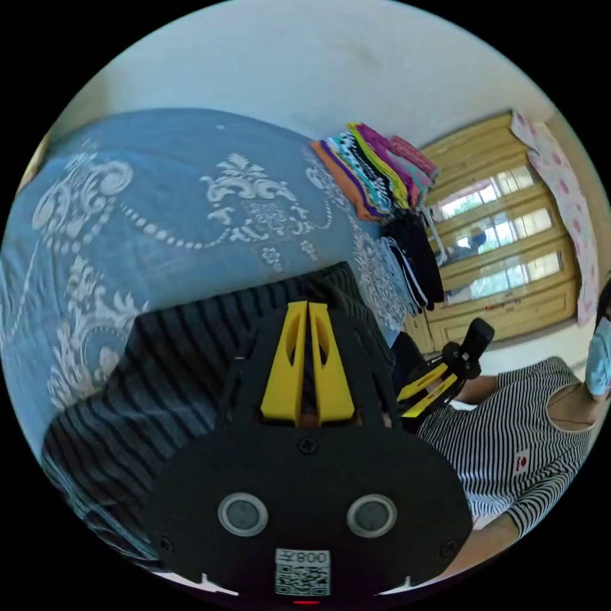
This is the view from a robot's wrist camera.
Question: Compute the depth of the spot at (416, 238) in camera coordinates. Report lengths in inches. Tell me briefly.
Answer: About 29.3 inches.

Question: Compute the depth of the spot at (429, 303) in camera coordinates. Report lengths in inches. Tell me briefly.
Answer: About 33.4 inches.

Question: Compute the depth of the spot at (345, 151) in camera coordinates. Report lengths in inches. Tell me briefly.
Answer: About 25.4 inches.

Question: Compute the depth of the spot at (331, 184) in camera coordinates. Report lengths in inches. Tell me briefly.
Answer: About 27.7 inches.

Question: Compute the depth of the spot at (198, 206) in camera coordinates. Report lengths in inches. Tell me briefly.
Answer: About 11.7 inches.

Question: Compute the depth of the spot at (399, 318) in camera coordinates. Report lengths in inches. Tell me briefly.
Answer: About 30.6 inches.

